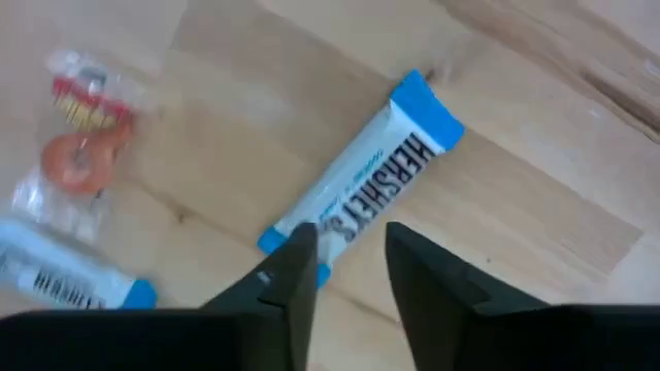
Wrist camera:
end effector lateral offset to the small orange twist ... Left by 11.5 centimeters.
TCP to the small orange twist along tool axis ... 3.9 centimeters.
